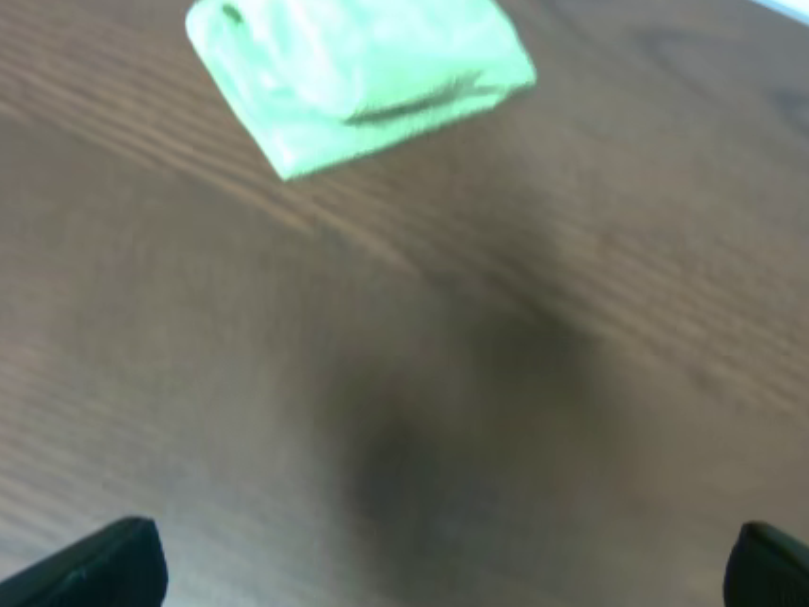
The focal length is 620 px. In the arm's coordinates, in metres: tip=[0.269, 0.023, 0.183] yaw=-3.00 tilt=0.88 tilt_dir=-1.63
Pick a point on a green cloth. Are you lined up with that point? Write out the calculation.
Green cloth: pixel (348, 69)
Where the gripper would land if it went straight down: (333, 574)
Offset right in the image ≈ -0.013 m, after correcting for the viewing angle (in raw pixels, the point is right of the landing spot)
Offset up in the image ≈ 0.240 m
Image right, in the arm's axes = (cos(yaw), sin(yaw)) = (cos(-3.00), sin(-3.00)) = (-0.990, -0.141)
Image up, in the arm's axes = (-sin(yaw), cos(yaw)) = (0.141, -0.990)
Move = offset right × image right + offset up × image up = -0.013 × (-0.990, -0.141) + 0.240 × (0.141, -0.990) = (0.047, -0.236) m
New position = tip + move = (0.269, 0.023) + (0.047, -0.236) = (0.316, -0.213) m
Distance to move = √(0.047² + (-0.236)²) = 0.241 m
Lined up (within 0.02 m)? 0.241 ≥ 0.02, so no
